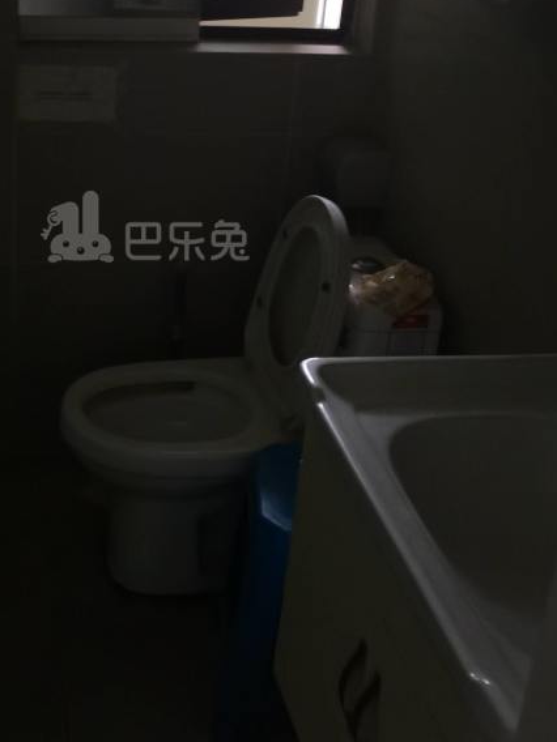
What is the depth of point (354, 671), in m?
1.153
